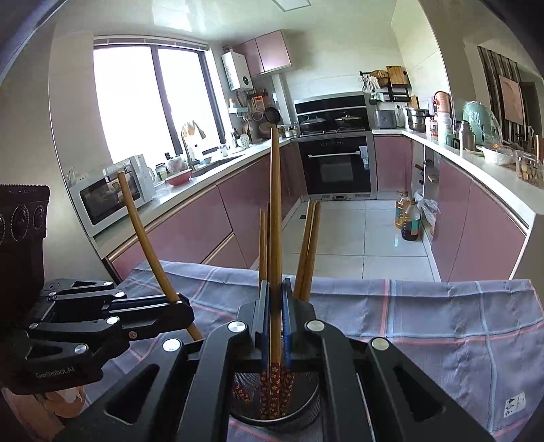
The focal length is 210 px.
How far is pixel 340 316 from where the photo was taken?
0.883 feet

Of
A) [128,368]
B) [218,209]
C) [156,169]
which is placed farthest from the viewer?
[156,169]

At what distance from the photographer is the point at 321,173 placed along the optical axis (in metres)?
2.29

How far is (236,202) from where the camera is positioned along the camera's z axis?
4.402 ft

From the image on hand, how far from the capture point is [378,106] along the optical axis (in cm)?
197.0

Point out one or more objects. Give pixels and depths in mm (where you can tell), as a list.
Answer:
- plaid cloth [425,323]: 207 mm
- black mesh cup [306,413]

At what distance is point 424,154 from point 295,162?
56.64 inches

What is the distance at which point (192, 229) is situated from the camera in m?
0.98

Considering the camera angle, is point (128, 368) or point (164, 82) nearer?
point (128, 368)

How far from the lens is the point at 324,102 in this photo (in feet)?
7.05

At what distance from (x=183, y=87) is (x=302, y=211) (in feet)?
6.28

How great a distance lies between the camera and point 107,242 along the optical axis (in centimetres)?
58.2

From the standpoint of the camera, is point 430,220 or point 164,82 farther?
point 164,82

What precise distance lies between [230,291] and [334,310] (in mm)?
187

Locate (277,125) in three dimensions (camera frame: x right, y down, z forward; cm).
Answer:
(5.8, -146.9, 252.5)

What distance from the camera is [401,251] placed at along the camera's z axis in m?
1.38

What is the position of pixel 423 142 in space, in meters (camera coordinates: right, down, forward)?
(1.044, -0.644, 1.066)

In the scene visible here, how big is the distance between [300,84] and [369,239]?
7.076 ft
